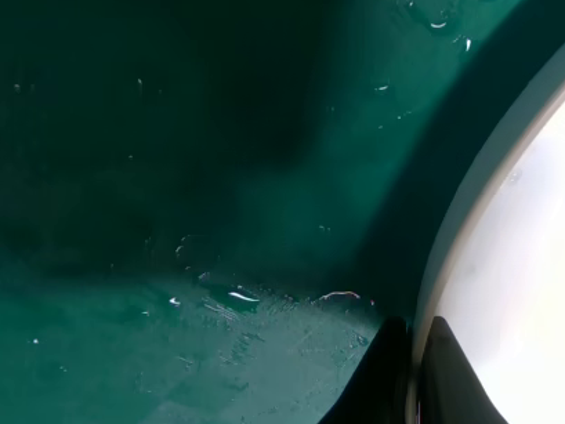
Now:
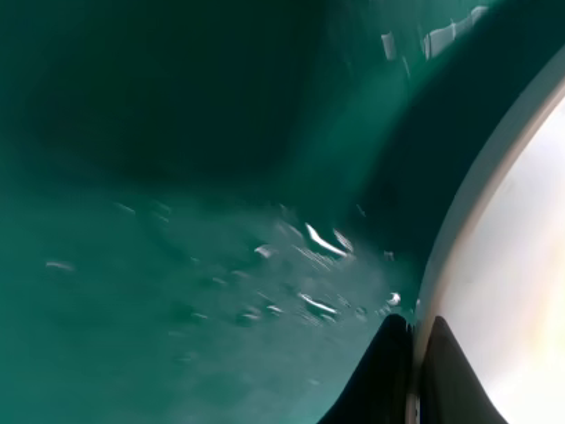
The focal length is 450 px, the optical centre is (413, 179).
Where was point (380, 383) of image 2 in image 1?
on the gripper
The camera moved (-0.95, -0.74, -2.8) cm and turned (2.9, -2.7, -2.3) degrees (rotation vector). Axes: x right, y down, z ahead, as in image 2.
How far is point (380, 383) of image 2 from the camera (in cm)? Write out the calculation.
In image 1: it moves with the camera, so can't triangulate
Depth ~ 6.6 cm
